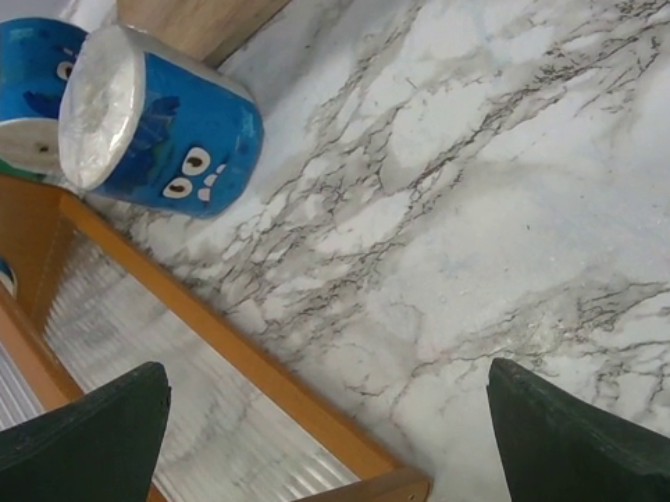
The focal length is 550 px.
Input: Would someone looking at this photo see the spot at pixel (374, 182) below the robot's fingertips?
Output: No.
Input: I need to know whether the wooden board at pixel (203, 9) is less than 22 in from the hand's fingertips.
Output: Yes.
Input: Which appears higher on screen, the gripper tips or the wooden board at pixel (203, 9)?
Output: The wooden board at pixel (203, 9).
